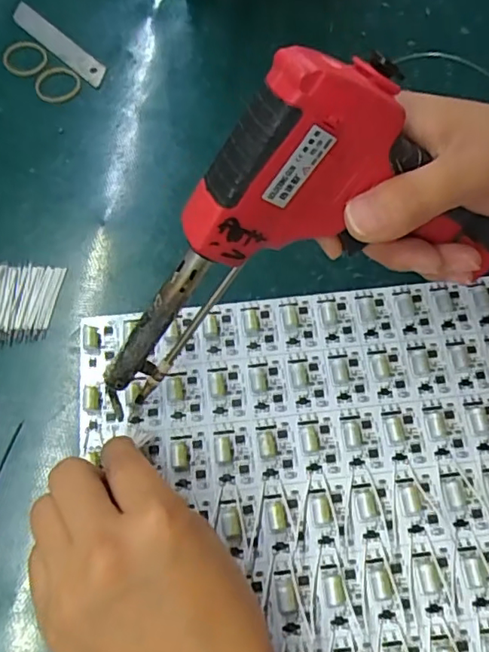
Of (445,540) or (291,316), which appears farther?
(291,316)

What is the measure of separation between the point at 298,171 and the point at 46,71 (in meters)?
0.268

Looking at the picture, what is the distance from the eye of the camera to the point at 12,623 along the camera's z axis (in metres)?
0.261

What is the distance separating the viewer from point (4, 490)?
0.926ft

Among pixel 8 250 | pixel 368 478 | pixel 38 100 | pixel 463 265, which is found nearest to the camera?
pixel 463 265

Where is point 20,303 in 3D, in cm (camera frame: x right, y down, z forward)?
(-12.9, -1.3, 31.9)

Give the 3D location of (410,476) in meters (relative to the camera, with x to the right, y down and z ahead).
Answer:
(0.085, 0.077, 0.286)

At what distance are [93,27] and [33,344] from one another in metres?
0.249

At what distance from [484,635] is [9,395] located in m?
0.265

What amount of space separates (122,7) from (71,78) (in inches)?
3.22

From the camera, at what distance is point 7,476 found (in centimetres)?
28.5

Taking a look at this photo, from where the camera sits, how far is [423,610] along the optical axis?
263 millimetres

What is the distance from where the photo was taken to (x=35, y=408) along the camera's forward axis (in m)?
0.299

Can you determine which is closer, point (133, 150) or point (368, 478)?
point (368, 478)

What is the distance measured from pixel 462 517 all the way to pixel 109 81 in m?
0.353

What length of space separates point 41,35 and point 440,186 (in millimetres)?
333

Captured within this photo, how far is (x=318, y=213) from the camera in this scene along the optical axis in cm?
22.2

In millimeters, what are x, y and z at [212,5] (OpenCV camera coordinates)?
(-25, -243, 417)

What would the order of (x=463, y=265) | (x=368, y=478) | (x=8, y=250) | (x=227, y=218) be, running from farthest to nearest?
1. (x=8, y=250)
2. (x=368, y=478)
3. (x=463, y=265)
4. (x=227, y=218)

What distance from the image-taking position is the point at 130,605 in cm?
19.5

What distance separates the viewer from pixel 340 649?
0.257 meters

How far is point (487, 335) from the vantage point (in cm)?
31.9

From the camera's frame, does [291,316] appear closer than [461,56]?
Yes
